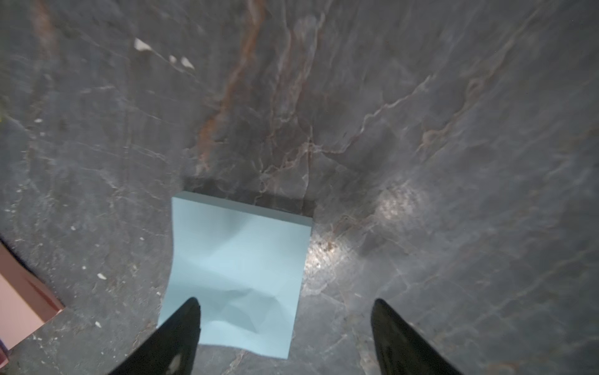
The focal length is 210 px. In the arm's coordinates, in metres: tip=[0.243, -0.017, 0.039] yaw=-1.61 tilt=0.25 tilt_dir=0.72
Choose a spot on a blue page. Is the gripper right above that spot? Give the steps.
Blue page: pixel (240, 246)
Spot straight below the gripper: (298, 269)
Gap right in the picture: about -0.035 m
Gap up in the picture: about 0.009 m
Picture right, in the arm's axes = (cos(yaw), sin(yaw)) = (cos(-1.61), sin(-1.61)) = (-0.039, -0.999)
Picture up, in the arm's axes = (-sin(yaw), cos(yaw)) = (0.999, -0.039)
Move = gap right * picture right + gap up * picture up = -0.035 * (-0.039, -0.999) + 0.009 * (0.999, -0.039) = (0.010, 0.035) m
New position = tip + move = (0.243, -0.017) + (0.010, 0.035) = (0.253, 0.018) m
Length of the move = sqrt(0.010^2 + 0.035^2) = 0.036 m
Lined up (within 0.02 m)? 0.036 >= 0.02, so no
